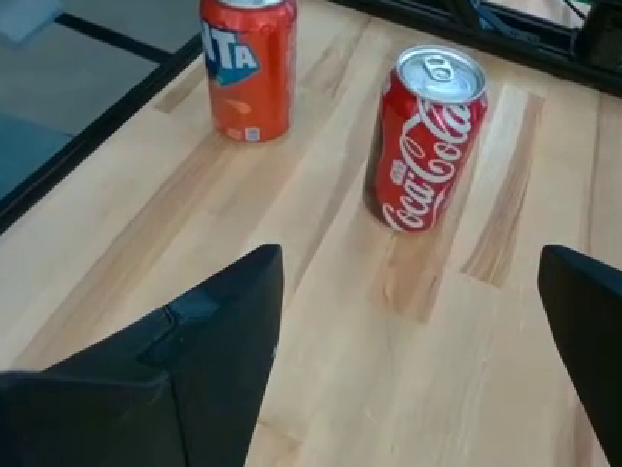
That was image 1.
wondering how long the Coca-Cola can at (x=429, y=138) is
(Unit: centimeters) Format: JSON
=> {"answer_cm": 12.9}
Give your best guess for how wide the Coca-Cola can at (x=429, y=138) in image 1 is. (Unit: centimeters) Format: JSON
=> {"answer_cm": 5.7}
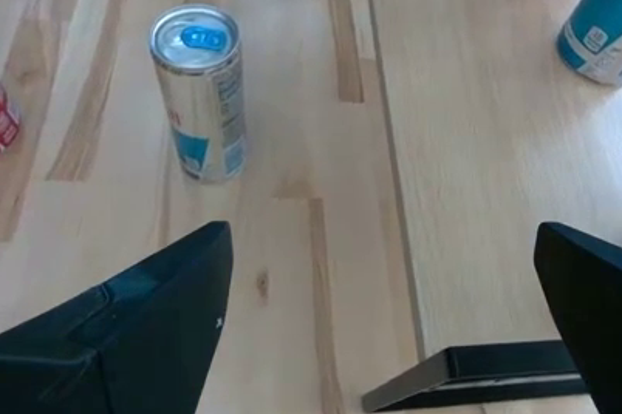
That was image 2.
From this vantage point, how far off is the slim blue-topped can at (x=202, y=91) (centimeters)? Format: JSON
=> {"answer_cm": 29.9}
